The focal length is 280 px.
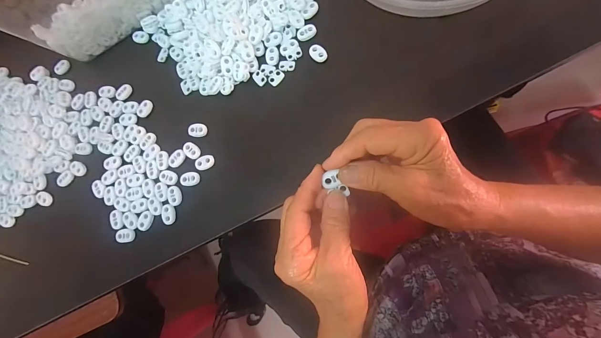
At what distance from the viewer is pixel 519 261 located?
28.7 centimetres

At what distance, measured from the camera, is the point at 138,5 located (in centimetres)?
34.6

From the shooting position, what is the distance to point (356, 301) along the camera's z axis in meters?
0.216

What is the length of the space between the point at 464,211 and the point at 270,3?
29.7cm

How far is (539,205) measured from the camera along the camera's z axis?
0.671 feet

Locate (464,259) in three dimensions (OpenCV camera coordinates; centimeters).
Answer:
(17.7, 9.8, 30.5)

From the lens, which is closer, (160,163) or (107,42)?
(160,163)

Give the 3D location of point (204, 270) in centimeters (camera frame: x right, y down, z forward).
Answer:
(-34.0, 36.0, 99.9)

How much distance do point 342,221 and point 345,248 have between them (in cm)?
2.1

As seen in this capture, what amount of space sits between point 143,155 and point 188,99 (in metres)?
0.084

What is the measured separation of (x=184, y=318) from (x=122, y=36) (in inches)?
32.60

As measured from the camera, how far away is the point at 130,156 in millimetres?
335

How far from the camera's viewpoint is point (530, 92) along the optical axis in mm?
913

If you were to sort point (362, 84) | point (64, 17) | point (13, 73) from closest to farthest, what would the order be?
point (362, 84) < point (64, 17) < point (13, 73)

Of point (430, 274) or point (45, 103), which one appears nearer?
point (430, 274)

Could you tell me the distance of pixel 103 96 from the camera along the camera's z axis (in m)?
0.357

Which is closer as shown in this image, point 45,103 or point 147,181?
point 147,181

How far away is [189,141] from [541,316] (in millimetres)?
354

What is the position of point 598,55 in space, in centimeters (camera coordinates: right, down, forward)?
(87.5, -33.2, 82.8)

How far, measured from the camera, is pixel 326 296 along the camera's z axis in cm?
21.3

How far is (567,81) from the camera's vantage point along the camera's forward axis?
2.891ft

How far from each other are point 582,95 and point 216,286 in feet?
4.549

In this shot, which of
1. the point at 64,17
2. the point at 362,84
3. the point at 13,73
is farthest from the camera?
the point at 13,73
